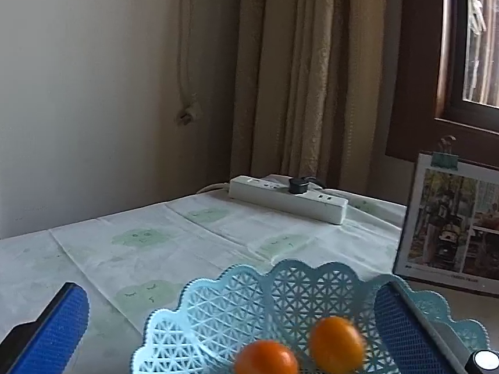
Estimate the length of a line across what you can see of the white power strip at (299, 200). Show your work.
True size ≈ 18.8 cm
Endpoints: (230, 183), (345, 211)
Apparent size = √((345 - 230)² + (211 - 183)²) = 118 px
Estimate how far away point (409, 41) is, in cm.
74.5
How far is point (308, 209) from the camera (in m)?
0.520
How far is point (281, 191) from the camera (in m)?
0.545
